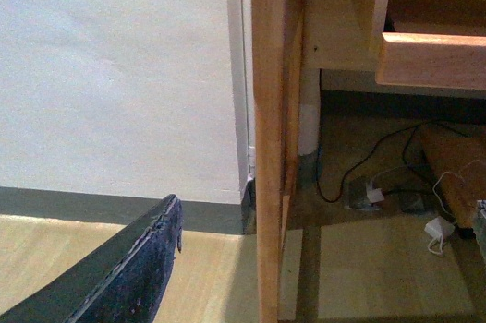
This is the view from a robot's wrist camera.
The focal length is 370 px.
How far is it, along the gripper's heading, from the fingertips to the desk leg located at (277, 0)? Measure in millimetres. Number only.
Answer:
343
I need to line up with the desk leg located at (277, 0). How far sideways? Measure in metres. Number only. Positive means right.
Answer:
-0.026
